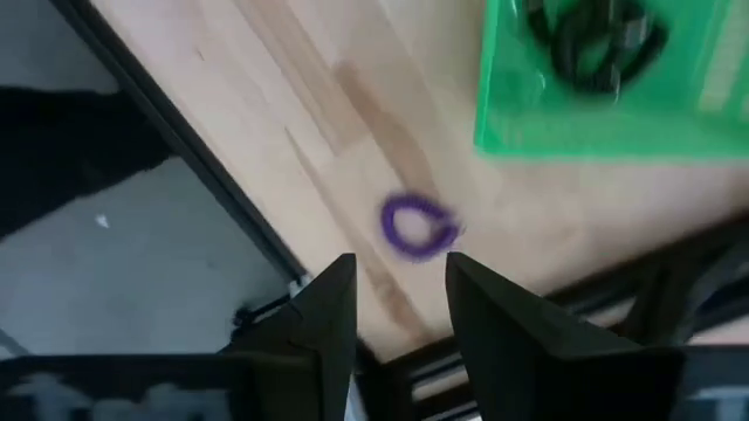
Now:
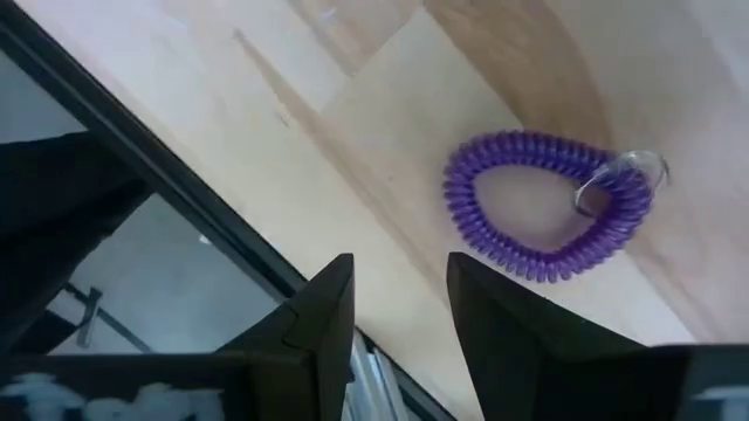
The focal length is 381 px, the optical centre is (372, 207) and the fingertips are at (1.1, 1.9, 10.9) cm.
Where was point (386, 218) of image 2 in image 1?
[344, 224]
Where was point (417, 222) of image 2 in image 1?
[356, 225]
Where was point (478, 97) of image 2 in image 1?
[391, 178]
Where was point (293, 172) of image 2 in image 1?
[298, 196]
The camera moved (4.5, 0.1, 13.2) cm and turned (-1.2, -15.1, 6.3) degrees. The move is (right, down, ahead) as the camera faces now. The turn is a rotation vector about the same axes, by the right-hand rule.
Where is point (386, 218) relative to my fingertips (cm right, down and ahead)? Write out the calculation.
In image 1: (344, 224)
Lens distortion: small
With the camera's turn undone = (344, 224) rotated by (1.2, 15.1, -6.3) degrees = (447, 214)
Shift in x = 447 − 386 = 61 px
Pixels from centre = 447 − 372 = 75 px
Depth = (focal length × move right − pixels from centre × move ahead) ÷ shift = (381 × 4.5 − 75 × 13.2) ÷ 61 = (1714.5 − 990) ÷ 61 = 724.5 ÷ 61 = 11.9 cm
Right of the camera = (x − centre x) × depth ÷ focal length = (386 − 372) × 11.9 ÷ 381 = 0.4 cm
Down from the camera = (y − centre y) × depth ÷ focal length = (218 − 207) × 11.9 ÷ 381 = 0.3 cm
Offset = (right, down, depth) − fingertips = (0.4, 0.3, 11.9) − (1.1, 1.9, 10.9) = (-0.7, -1.6, 1.0) cm
Between the fingers? maybe
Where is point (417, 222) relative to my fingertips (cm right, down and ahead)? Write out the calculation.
In image 1: (356, 225)
Lens distortion: small
With the camera's turn undone = (356, 225) rotated by (1.2, 15.1, -6.3) degrees = (459, 213)
Shift in x = 459 − 417 = 42 px
Pixels from centre = 459 − 372 = 87 px
Depth = (focal length × move right − pixels from centre × move ahead) ÷ shift = (381 × 4.5 − 87 × 13.2) ÷ 42 = (1714.5 − 1148.4) ÷ 42 = 566.1 ÷ 42 = 13.5 cm
Right of the camera = (x − centre x) × depth ÷ focal length = (417 − 372) × 13.5 ÷ 381 = 1.6 cm
Down from the camera = (y − centre y) × depth ÷ focal length = (222 − 207) × 13.5 ÷ 381 = 0.5 cm
Offset = (right, down, depth) − fingertips = (1.6, 0.5, 13.5) − (1.1, 1.9, 10.9) = (0.5, -1.4, 2.6) cm
Between the fingers? no
